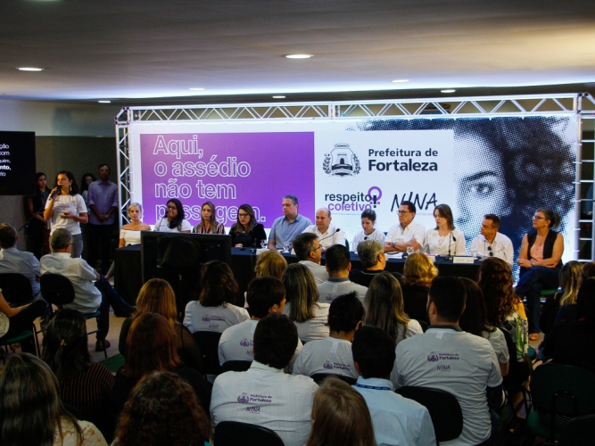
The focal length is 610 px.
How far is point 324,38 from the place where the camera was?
4501 mm

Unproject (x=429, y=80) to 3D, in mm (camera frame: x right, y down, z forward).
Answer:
(1669, -1798, 7676)

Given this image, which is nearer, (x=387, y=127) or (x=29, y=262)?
(x=29, y=262)

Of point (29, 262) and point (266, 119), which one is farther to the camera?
point (266, 119)

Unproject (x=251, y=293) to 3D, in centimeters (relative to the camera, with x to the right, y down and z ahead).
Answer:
(-27, 40, 350)

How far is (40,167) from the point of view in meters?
11.2

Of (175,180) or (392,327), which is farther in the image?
(175,180)

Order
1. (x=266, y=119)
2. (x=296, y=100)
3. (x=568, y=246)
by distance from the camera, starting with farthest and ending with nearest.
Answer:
(x=296, y=100)
(x=266, y=119)
(x=568, y=246)

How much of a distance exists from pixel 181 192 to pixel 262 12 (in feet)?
20.6

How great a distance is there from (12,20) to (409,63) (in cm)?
362

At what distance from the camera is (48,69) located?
6239mm

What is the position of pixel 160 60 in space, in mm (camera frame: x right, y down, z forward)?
(-1249, -1481, 5565)

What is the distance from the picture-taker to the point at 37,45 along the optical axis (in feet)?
15.6

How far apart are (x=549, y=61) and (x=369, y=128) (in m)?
2.97

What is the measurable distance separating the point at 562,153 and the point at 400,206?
2.16 m

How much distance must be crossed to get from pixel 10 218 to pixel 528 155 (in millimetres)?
7513

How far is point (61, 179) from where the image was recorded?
871 centimetres

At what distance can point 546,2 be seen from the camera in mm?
3362

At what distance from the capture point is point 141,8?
11.3 ft

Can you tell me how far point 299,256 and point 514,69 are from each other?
10.4ft

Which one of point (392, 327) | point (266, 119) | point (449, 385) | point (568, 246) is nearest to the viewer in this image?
point (449, 385)

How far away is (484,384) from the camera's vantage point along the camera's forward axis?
9.09ft

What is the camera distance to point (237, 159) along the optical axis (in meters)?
9.28
